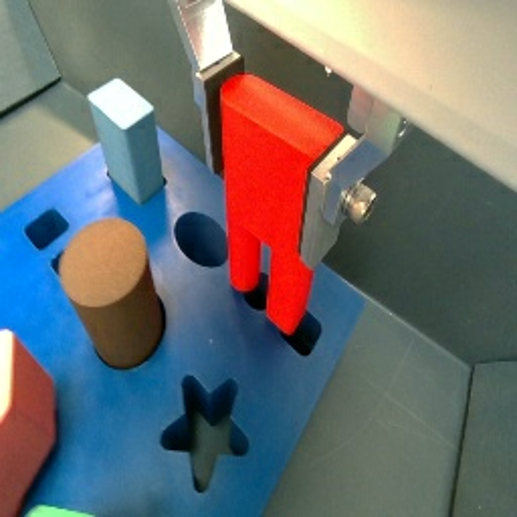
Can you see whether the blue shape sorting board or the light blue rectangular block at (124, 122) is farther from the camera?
the light blue rectangular block
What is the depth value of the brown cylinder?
about 14.9 centimetres
